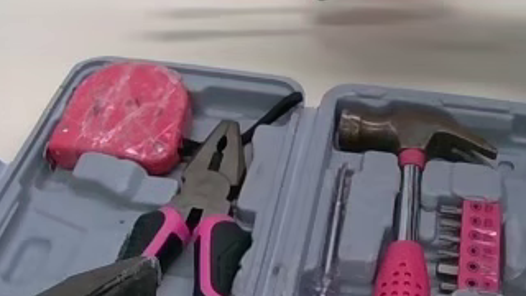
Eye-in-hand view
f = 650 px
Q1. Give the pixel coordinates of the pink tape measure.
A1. <117, 117>

